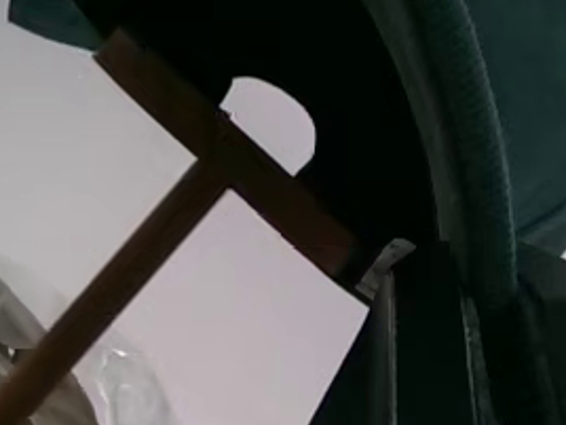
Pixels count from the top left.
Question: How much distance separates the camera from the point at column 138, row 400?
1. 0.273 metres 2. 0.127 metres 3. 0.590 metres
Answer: 3. 0.590 metres

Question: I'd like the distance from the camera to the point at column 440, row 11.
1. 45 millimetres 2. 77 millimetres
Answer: 2. 77 millimetres

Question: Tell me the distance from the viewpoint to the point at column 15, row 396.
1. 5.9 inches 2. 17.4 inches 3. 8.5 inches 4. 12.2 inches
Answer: 3. 8.5 inches

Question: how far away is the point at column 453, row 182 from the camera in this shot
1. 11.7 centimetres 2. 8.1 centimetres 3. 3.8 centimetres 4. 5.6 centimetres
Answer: 2. 8.1 centimetres

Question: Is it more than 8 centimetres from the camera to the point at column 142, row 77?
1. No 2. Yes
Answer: 2. Yes

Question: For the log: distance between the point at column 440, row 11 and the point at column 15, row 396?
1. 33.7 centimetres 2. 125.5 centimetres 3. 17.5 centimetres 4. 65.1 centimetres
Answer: 3. 17.5 centimetres

